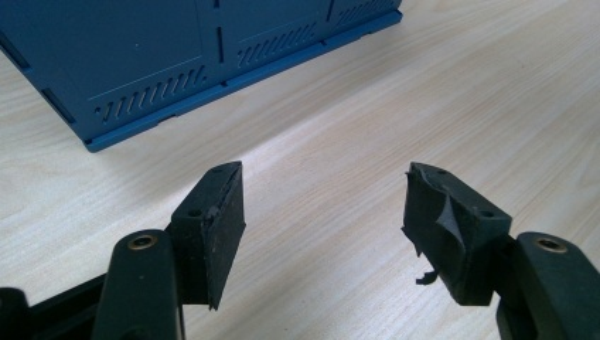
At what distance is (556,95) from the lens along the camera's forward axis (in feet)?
0.81

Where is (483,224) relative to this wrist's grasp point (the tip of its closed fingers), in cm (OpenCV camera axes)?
(3.2, 0.5, -4.4)

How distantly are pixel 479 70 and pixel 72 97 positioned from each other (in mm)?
276

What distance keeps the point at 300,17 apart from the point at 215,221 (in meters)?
0.16

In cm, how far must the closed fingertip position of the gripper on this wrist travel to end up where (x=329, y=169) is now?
7.1

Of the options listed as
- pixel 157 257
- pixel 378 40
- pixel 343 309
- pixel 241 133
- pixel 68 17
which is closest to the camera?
pixel 157 257

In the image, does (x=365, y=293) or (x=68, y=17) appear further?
(x=365, y=293)

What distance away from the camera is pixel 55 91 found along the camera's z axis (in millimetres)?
131

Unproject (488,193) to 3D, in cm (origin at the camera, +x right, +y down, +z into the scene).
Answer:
(12.0, 1.5, 19.4)

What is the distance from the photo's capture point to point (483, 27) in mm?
275

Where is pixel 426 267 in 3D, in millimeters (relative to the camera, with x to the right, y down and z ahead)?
(69, 52, 165)

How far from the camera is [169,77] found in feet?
0.54

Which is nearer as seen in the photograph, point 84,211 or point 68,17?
point 68,17

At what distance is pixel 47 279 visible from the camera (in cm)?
13.6

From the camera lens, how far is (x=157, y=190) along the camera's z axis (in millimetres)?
162

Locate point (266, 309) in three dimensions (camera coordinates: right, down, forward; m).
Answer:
(-0.015, 0.066, 0.144)

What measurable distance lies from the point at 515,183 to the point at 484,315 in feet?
0.30

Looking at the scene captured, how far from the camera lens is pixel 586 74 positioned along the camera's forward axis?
0.27 meters

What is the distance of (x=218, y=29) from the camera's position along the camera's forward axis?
0.523 ft

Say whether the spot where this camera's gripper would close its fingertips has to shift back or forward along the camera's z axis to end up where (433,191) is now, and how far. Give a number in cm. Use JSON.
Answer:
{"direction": "back", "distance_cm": 2.8}

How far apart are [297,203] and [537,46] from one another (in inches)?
10.69

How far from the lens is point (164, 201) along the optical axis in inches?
6.31

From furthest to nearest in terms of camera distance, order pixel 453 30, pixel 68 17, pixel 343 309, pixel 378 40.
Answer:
pixel 453 30 → pixel 378 40 → pixel 343 309 → pixel 68 17

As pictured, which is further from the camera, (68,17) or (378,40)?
(378,40)

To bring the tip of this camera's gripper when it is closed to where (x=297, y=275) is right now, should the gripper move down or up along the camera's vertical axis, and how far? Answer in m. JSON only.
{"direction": "down", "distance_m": 0.045}

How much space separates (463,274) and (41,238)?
0.577 ft

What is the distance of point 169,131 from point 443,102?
0.19 metres
